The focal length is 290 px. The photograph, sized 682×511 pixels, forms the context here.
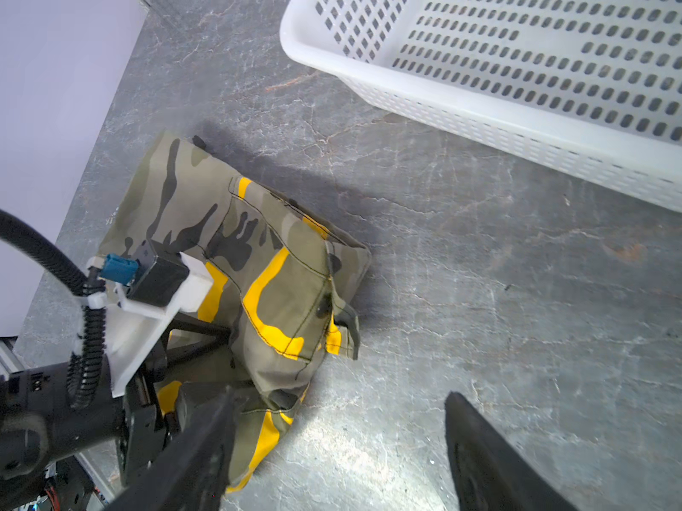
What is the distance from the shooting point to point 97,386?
0.598 feet

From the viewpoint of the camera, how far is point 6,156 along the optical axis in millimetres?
487

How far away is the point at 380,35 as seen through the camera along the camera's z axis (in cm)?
29.4

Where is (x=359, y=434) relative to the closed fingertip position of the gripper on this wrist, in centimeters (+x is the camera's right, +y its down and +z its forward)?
(1.8, 9.5, 15.3)

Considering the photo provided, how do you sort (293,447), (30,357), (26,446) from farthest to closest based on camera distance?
(30,357) → (293,447) → (26,446)

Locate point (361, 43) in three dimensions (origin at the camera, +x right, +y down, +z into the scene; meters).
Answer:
(0.020, -0.200, 0.283)

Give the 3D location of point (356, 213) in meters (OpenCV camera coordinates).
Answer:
(0.016, -0.040, 0.289)

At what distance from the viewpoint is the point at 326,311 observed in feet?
0.730

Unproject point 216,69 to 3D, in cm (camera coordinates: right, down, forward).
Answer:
(-19.2, -27.0, 43.2)

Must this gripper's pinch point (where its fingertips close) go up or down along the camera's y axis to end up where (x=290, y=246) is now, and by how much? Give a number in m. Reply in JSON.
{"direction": "up", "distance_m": 0.055}

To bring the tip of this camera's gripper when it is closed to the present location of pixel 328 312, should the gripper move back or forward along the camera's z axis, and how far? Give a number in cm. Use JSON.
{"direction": "forward", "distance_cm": 12.8}

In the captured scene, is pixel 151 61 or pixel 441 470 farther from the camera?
pixel 151 61

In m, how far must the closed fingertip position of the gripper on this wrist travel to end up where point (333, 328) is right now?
0.134

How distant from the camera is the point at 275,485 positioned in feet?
0.888

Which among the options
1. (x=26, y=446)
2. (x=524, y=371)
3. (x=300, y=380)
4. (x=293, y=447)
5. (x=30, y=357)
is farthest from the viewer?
(x=30, y=357)

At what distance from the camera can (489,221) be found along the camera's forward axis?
238 millimetres

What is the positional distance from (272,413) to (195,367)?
0.076 metres

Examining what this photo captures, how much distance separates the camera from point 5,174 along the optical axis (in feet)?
1.616

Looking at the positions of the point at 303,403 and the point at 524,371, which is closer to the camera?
the point at 524,371

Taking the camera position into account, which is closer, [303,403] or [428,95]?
[428,95]

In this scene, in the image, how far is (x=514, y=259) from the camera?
0.226m

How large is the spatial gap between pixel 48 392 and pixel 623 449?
36.1 cm

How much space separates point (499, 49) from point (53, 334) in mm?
724

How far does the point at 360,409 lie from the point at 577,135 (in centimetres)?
23.3

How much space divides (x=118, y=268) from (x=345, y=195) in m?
0.199

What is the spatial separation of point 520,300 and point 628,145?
0.123 meters

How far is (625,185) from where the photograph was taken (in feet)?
0.599
